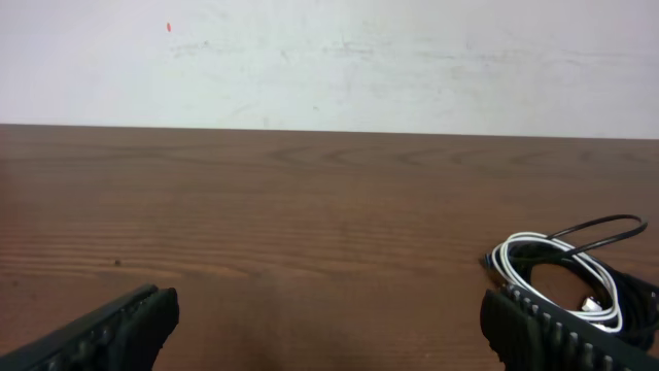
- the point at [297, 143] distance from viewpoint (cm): 56.4
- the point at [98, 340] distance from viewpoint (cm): 6.8
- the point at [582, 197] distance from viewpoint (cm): 46.3
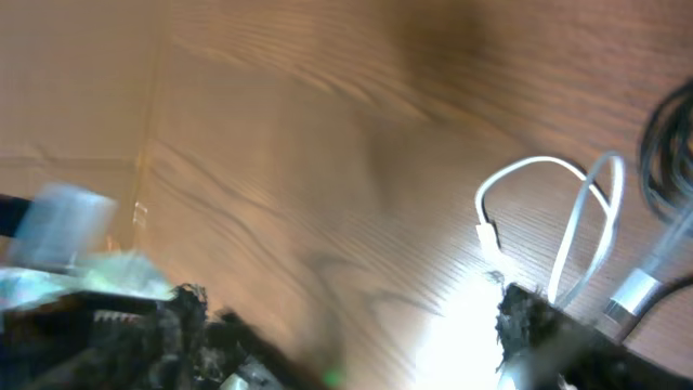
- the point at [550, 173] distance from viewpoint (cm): 29.4
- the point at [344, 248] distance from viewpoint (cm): 42.8
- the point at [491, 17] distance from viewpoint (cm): 31.7
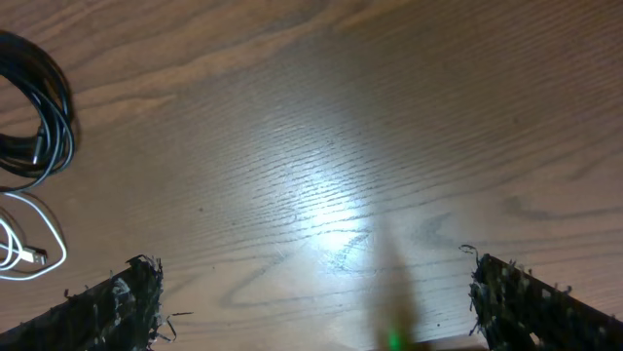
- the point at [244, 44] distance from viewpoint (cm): 23.9
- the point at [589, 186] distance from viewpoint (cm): 26.5
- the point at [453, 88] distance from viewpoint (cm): 24.0
